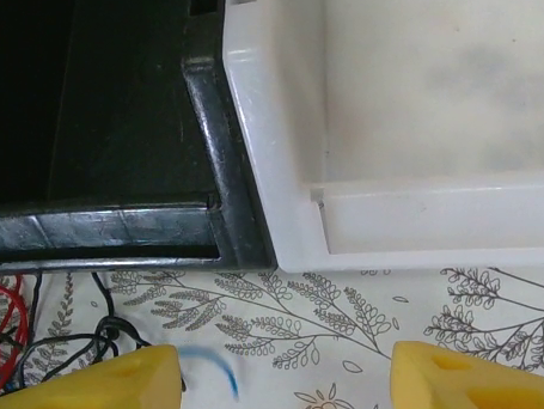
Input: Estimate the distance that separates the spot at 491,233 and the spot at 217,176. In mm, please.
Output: 73 mm
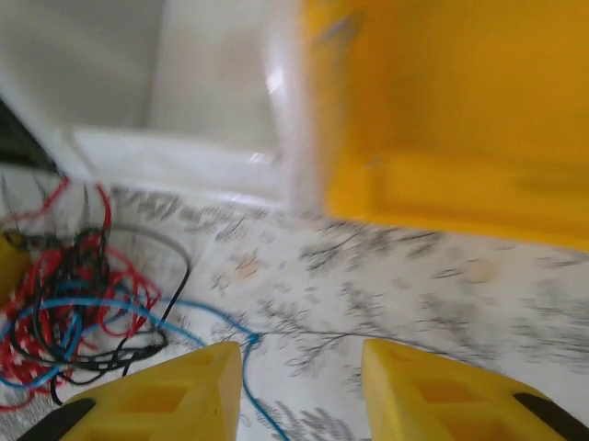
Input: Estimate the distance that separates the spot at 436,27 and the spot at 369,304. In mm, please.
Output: 113 mm
